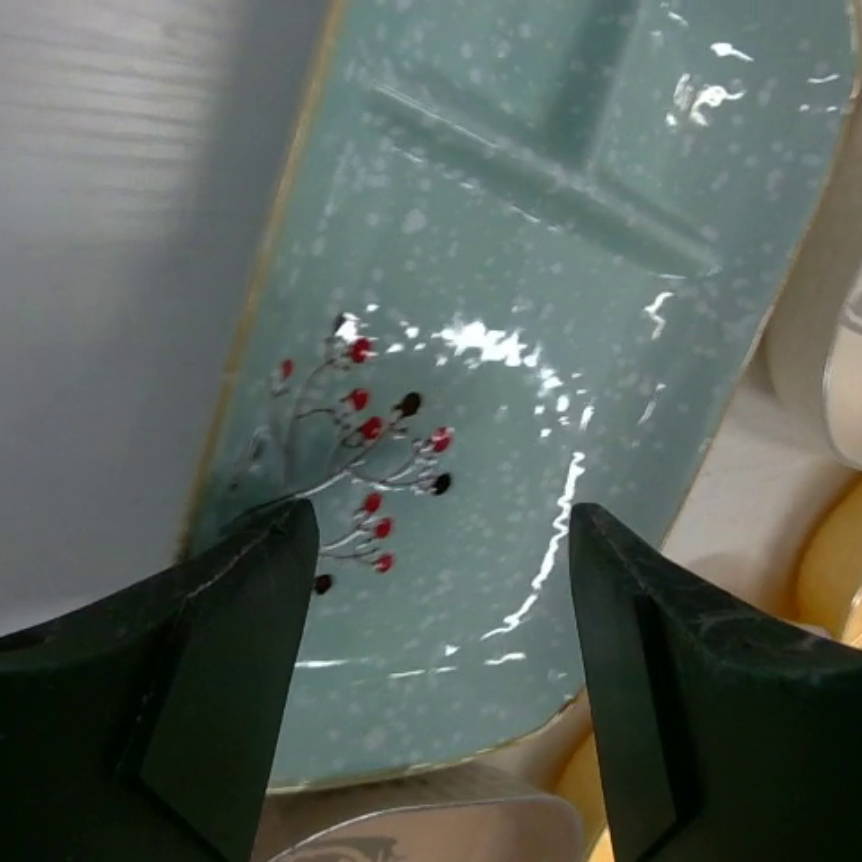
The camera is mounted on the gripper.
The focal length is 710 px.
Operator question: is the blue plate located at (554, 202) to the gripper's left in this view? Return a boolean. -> False
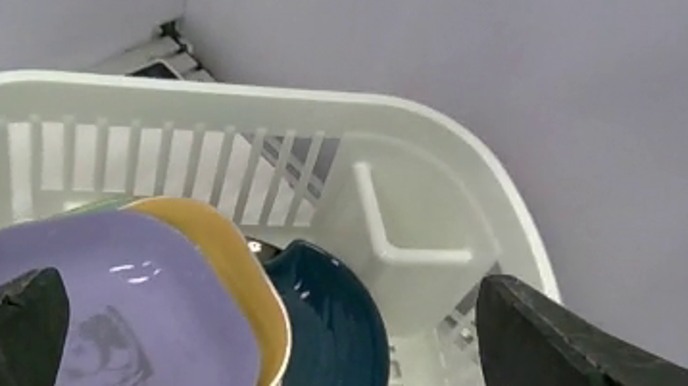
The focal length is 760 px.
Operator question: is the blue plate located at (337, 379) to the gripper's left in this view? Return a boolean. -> False
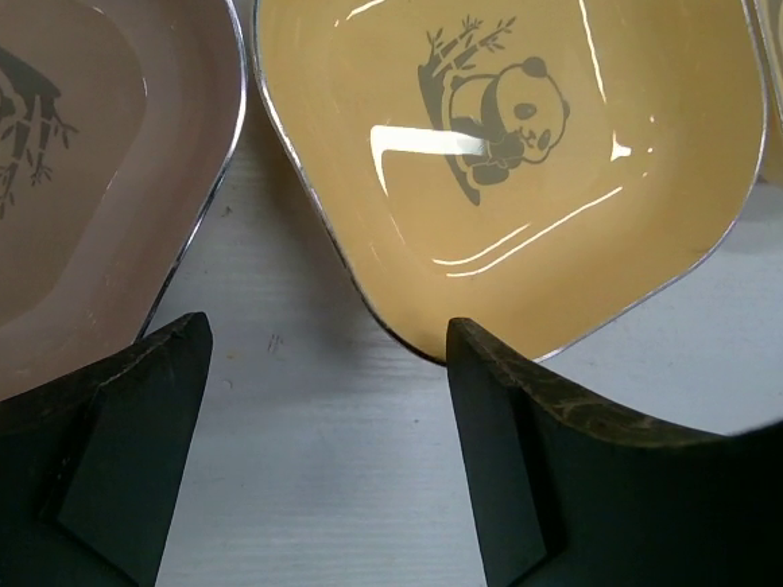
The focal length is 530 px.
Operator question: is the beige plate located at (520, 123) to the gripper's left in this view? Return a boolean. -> False
